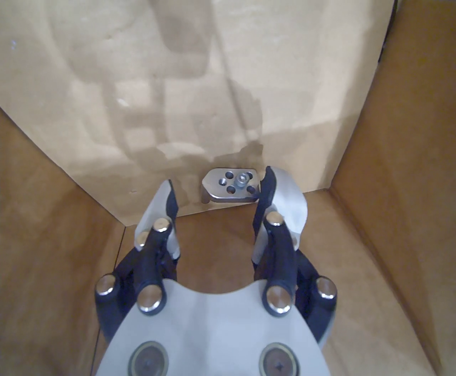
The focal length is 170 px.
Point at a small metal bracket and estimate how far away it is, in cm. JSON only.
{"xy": [222, 184], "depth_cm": 12.8}
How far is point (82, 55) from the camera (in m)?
0.074
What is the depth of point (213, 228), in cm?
16.2
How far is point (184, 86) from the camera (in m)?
0.089
